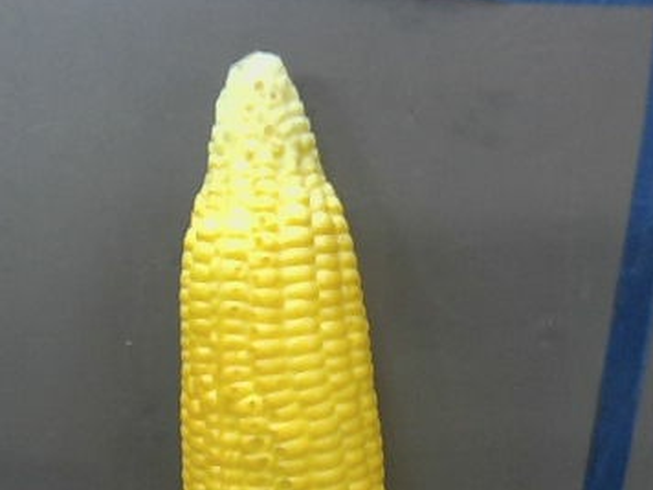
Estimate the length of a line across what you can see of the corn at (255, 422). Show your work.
Physical size ~ 4.5 cm
Edges: (183, 427), (377, 415)
Size in the image = sqrt((377 - 183)**2 + (427 - 415)**2) = 194 px
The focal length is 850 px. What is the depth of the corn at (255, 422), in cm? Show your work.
Depth = focal length * physical size / size in the image = 850 * 4.5 / 194 = 19.7 cm
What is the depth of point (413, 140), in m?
0.205
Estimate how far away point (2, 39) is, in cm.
21.4
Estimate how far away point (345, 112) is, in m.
0.206
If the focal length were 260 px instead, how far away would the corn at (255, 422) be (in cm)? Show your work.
Depth = focal length * physical size / size in the image = 260 * 4.5 / 194 = 6.0 cm
